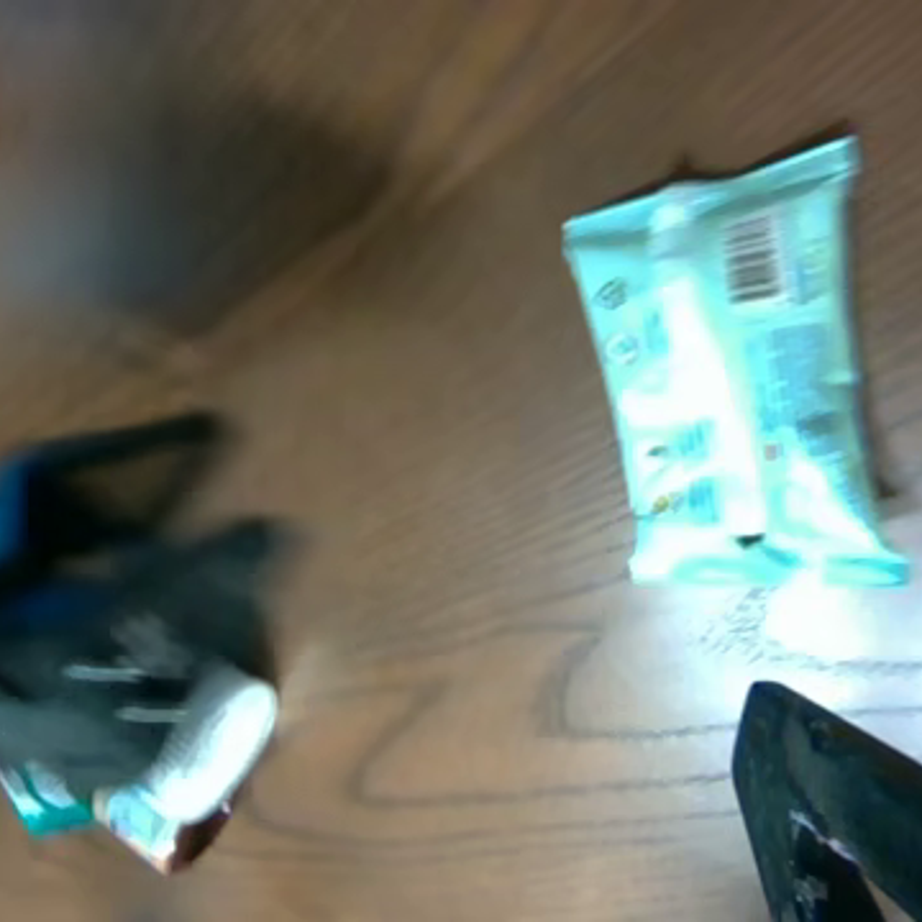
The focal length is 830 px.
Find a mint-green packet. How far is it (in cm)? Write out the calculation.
Location: (705, 259)
Edge pixels: (709, 184), (758, 583)
Size in pixels = √((758 − 709)² + (583 − 184)²) = 402 px
True size ≈ 13.6 cm
Distance from the camera = focal length × true size ÷ size in pixels = 830 × 13.6 ÷ 402 = 28.1 cm
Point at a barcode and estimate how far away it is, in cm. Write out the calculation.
Location: (751, 231)
Edge pixels: (747, 218), (757, 299)
Size in pixels = √((757 − 747)² + (299 − 218)²) = 82 px
True size ≈ 2.5 cm
Distance from the camera = focal length × true size ÷ size in pixels = 830 × 2.5 ÷ 82 = 25.3 cm
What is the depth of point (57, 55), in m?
0.392
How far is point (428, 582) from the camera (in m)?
0.375
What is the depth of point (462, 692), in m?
0.386
